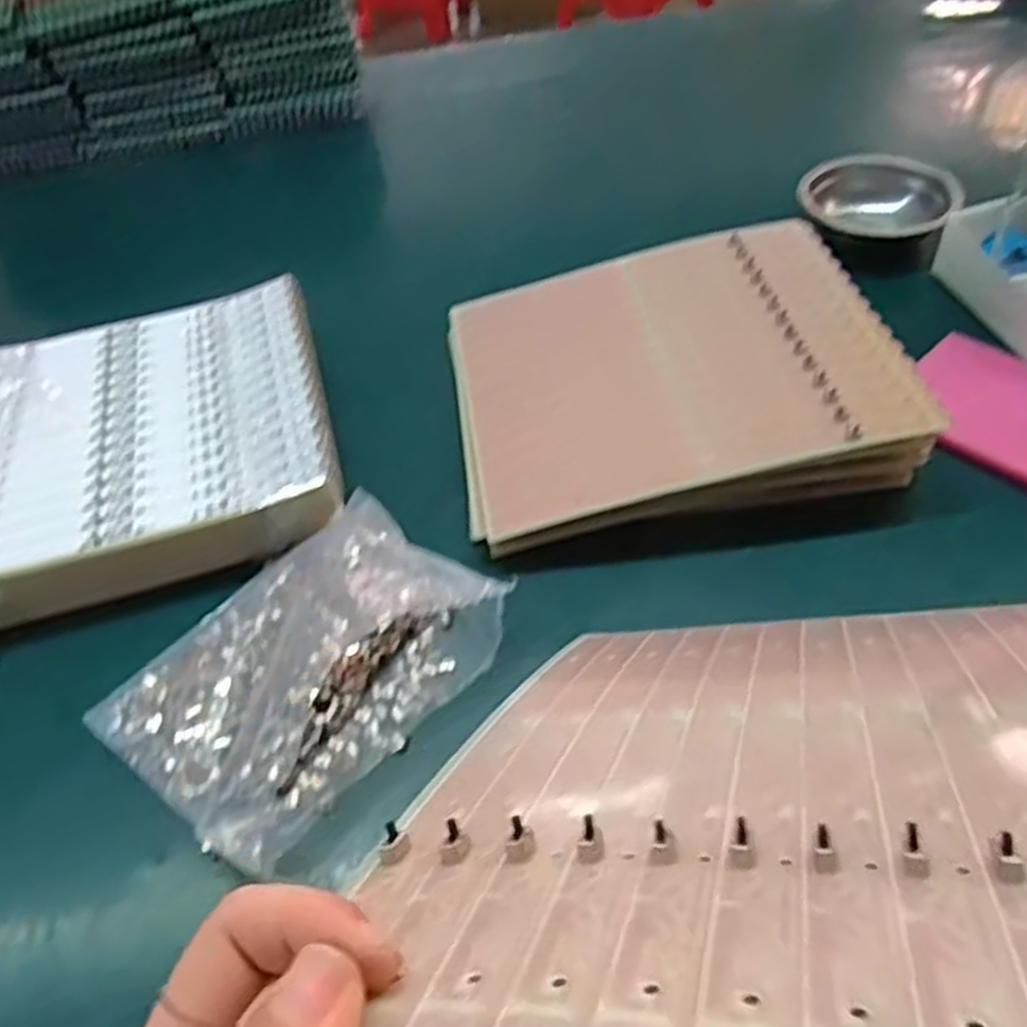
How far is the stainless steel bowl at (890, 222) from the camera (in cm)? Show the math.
Edge pixels: (797, 199), (964, 199)
Physical span ≈ 14.6 cm
Span in pixels = 964 − 797 = 167 px
Focal length ≈ 850 px
Depth = focal length × physical span / span in pixels = 850 × 14.6 / 167 = 74.3 cm
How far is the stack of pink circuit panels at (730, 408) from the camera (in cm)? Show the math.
Edge pixels: (468, 497), (945, 411)
Physical span ≈ 34.1 cm
Span in pixels = √((945 − 468)² + (497 − 411)²) = 485 px
Depth = focal length × physical span / span in pixels = 850 × 34.1 / 485 = 59.8 cm
